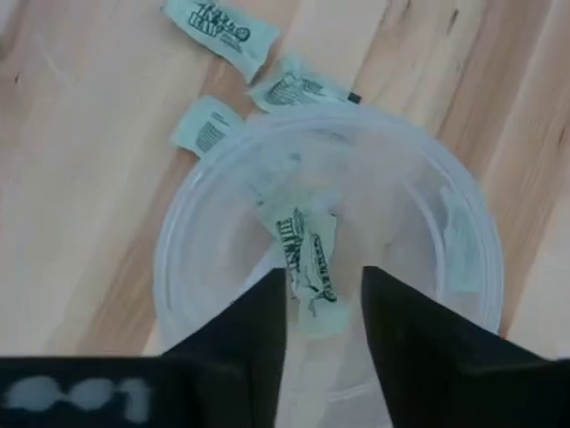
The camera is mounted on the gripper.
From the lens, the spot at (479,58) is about 21cm away.
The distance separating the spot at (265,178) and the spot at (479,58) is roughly 14cm.
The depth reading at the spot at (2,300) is 19cm.
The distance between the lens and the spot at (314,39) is 21cm.
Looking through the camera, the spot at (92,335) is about 19cm away.
